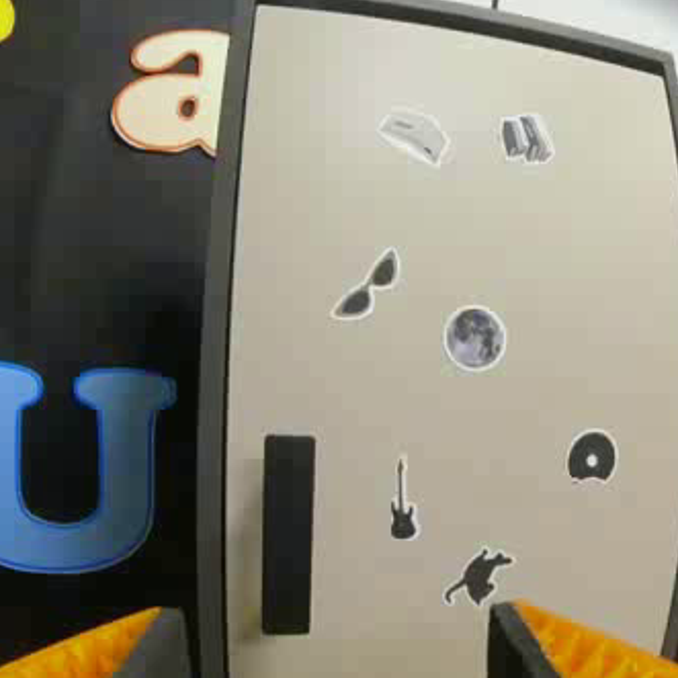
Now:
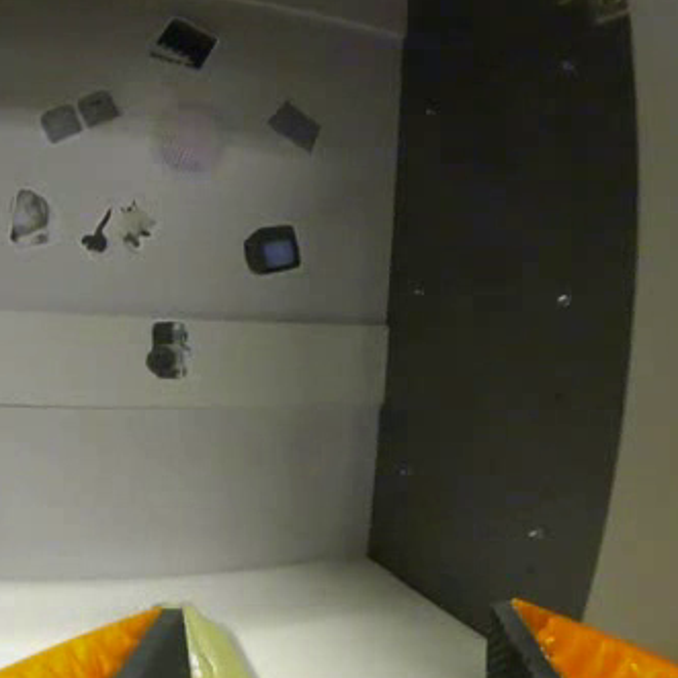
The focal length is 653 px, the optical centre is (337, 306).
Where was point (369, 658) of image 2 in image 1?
hidden
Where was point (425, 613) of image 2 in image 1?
hidden
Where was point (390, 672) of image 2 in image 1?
hidden
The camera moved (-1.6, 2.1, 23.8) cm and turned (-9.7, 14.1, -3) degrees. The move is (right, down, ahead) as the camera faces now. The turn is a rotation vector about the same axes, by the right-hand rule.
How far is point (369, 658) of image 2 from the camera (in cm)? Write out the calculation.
In image 1: hidden, so can't triangulate
Depth ~ 37.0 cm
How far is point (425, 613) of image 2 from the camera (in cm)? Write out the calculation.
In image 1: hidden, so can't triangulate
Depth ~ 43.8 cm
